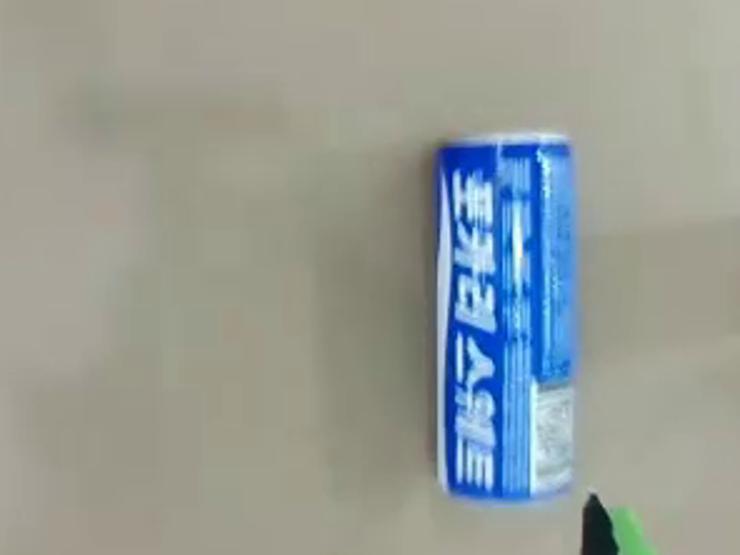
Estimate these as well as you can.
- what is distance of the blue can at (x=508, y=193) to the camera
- About 0.303 m
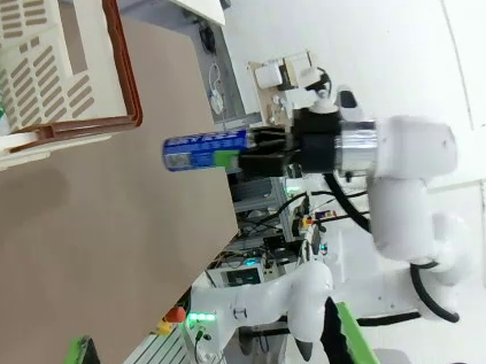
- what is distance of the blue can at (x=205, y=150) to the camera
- About 0.585 m
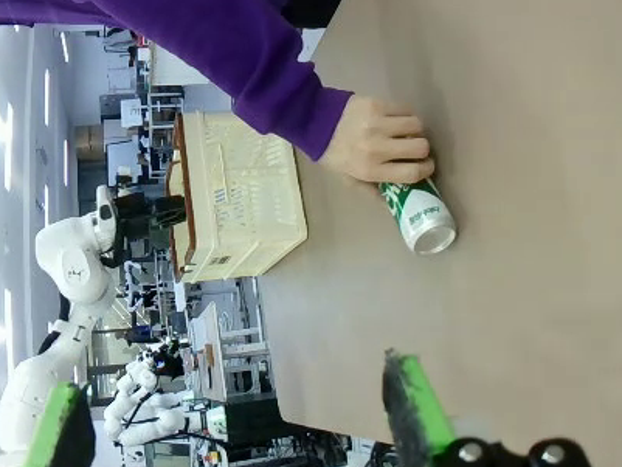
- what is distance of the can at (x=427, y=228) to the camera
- About 0.506 m
